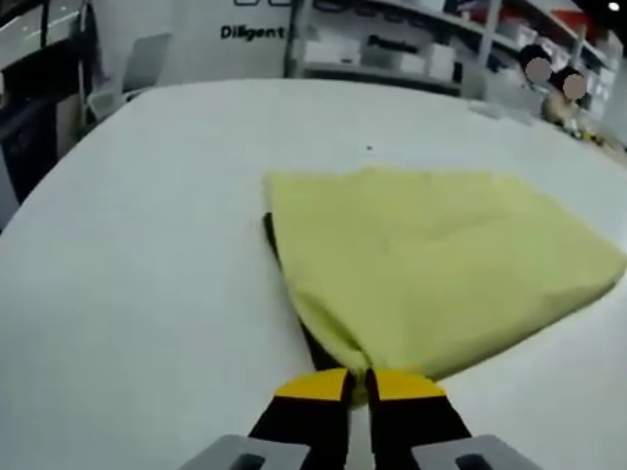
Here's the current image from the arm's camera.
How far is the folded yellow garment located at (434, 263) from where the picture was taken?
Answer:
Roughly 0.190 meters from the viewpoint.
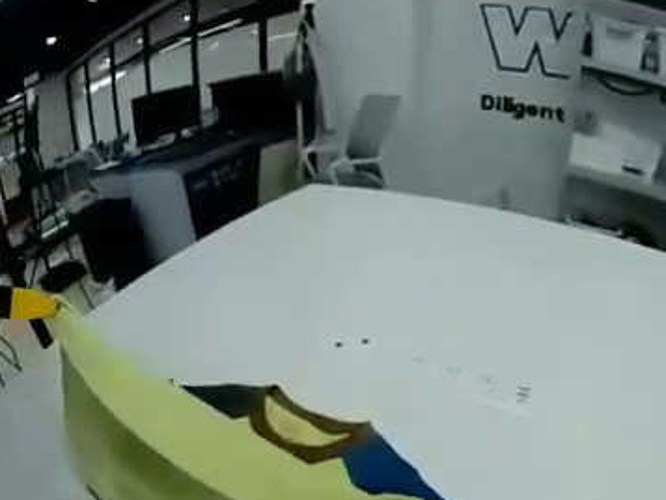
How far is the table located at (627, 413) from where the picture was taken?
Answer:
Roughly 0.312 meters from the viewpoint.
